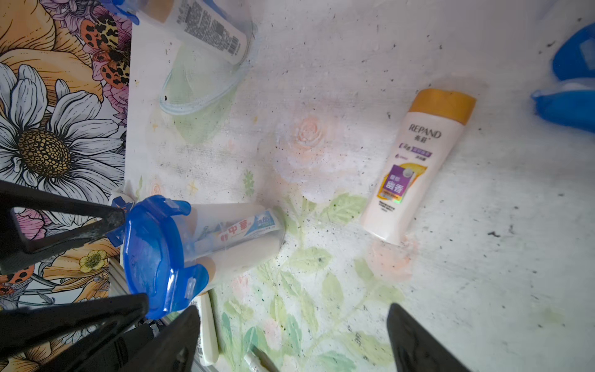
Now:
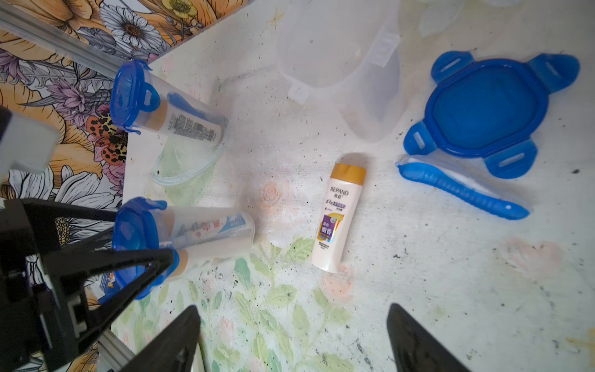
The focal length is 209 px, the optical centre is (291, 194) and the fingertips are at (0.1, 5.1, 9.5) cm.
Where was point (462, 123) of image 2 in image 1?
out of view
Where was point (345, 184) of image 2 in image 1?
[438, 122]
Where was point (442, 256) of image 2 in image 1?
[576, 244]
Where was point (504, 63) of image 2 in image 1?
out of view
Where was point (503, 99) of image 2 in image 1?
out of view
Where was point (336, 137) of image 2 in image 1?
[425, 52]
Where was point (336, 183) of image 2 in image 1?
[420, 120]
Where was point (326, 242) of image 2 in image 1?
[392, 203]
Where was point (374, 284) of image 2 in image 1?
[448, 265]
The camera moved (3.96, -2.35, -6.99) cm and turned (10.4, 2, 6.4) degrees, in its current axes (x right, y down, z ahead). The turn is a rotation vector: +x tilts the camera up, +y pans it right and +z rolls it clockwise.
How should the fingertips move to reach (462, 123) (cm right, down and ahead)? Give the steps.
Match in image 1: out of view, so can't triangulate
Estimated depth ≈ 20.3 cm
Right of the camera ≈ 16.7 cm
Down from the camera ≈ -6.5 cm
Offset = (right, down, depth) - fingertips = (16.7, -6.5, 20.3) - (0.1, 5.1, 9.5) = (16.6, -11.6, 10.8) cm
Would closing now pinch that exact spot? no
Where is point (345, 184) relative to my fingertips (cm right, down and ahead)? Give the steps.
Match in image 1: (438, 122)
Lens distortion: small
With the camera's turn undone = (438, 122) rotated by (-10.4, -2, -6.4) degrees = (414, 149)
Parallax in x = 414 - 345 = 69 px
Pixels from centre = 414 - 291 = 123 px
Depth = (focal length * move right - pixels from centre * move ahead) / parallax = (209 * 3.96 - 123 * (-6.99)) / 69 = (827.64 - (-859.77)) / 69 = 1687.41 / 69 = 24.5 cm
Right of the camera ≈ 6.3 cm
Down from the camera ≈ -1.0 cm
Offset = (right, down, depth) - fingertips = (6.3, -1.0, 24.5) - (0.1, 5.1, 9.5) = (6.2, -6.1, 15.0) cm
Would closing now pinch that exact spot? no
